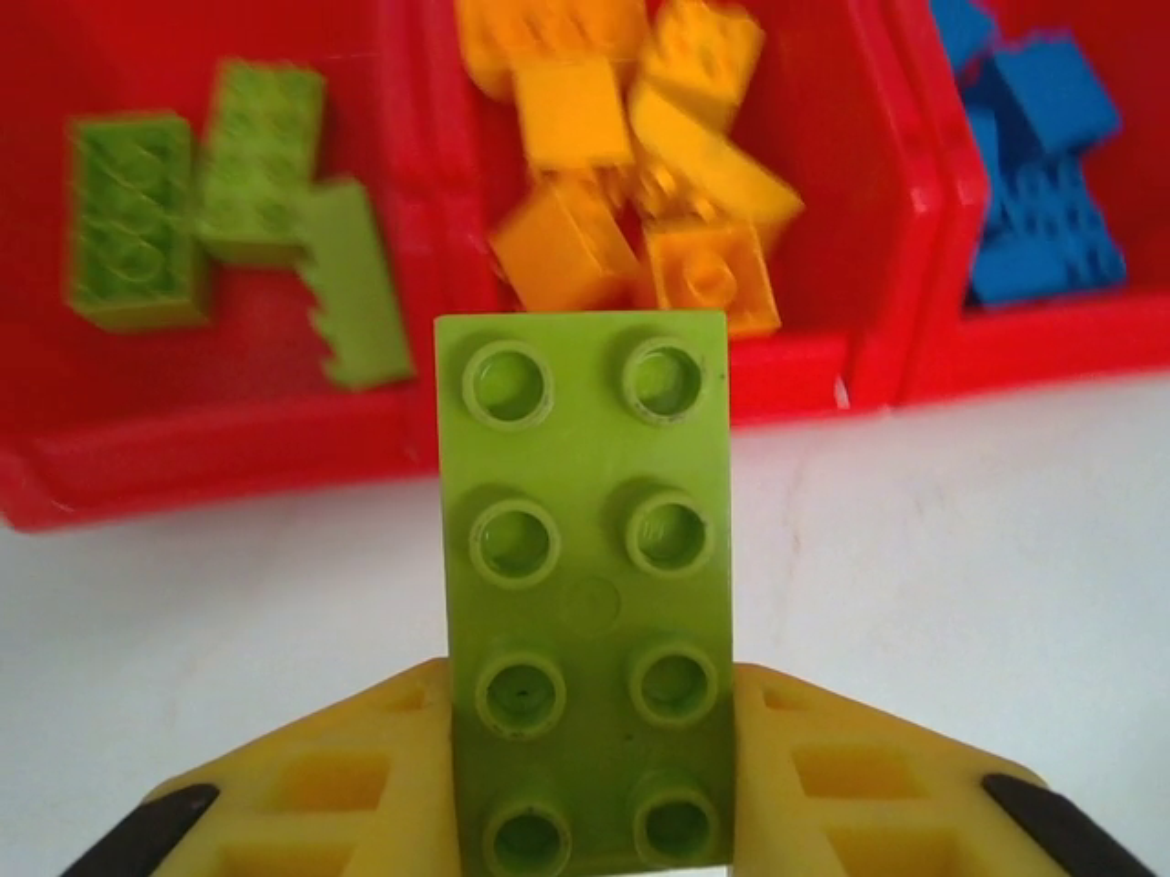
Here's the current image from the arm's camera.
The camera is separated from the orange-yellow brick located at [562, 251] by 22 cm.
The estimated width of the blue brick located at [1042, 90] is 4 cm.
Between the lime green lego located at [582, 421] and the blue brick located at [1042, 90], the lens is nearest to the lime green lego.
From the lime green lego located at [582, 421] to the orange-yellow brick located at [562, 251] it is 15 cm.
